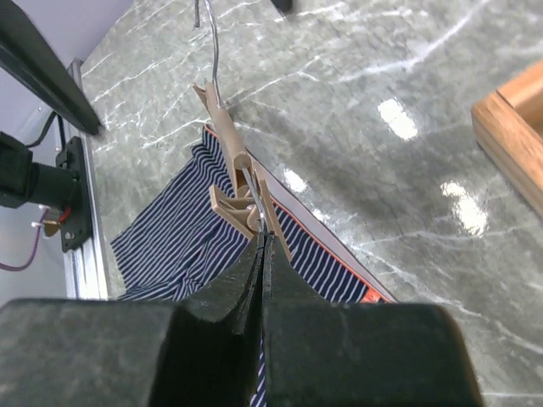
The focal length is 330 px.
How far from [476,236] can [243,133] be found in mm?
245

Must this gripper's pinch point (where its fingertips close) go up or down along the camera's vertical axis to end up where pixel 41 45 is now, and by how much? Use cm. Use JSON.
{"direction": "up", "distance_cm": 7.8}

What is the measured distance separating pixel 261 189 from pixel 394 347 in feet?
0.440

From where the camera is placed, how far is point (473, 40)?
0.843 ft

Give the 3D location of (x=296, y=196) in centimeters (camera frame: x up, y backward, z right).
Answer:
(0.5, -31.5, 1.8)

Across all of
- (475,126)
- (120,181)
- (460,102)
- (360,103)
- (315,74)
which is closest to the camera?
(475,126)

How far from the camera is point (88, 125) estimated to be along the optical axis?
12.6cm

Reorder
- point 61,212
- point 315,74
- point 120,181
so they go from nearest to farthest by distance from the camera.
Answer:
point 315,74 → point 120,181 → point 61,212

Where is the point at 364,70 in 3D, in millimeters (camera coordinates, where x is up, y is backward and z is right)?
(120, -304, 79)

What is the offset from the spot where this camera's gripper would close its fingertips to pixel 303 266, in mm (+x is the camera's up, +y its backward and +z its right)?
(-38, -142, 28)

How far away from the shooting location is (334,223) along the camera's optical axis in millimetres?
288

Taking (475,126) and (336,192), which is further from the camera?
(336,192)

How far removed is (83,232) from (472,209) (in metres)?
0.497

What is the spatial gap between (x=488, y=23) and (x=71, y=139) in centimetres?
61.2

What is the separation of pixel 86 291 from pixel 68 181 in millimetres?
173

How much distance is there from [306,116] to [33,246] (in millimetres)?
551

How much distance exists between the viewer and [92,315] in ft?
0.109

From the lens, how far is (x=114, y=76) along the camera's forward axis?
565 mm

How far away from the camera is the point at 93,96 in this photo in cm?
59.2

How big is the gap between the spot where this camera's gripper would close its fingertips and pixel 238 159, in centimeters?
5.1

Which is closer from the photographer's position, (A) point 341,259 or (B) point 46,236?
(A) point 341,259

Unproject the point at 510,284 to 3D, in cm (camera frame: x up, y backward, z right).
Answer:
(-5.3, -21.3, 15.0)

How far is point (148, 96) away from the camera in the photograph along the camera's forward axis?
493 mm

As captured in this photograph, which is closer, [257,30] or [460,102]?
[460,102]

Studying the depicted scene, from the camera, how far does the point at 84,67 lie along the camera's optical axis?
2.110 feet

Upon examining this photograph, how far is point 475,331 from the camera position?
0.218 metres

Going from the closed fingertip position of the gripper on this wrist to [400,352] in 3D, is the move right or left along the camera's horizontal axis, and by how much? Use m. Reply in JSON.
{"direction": "right", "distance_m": 0.017}
